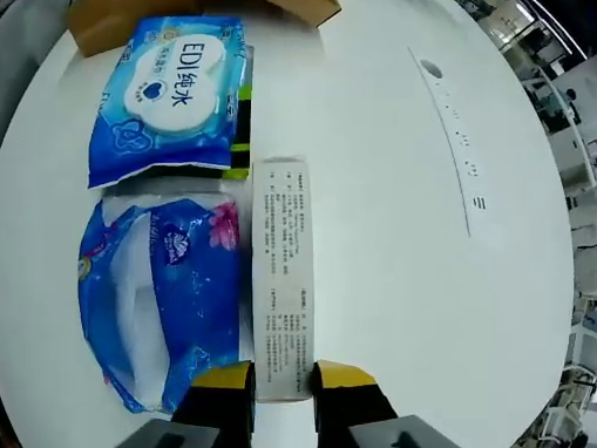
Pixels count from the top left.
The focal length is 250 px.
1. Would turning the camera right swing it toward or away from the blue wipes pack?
away from
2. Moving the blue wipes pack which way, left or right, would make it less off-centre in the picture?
right
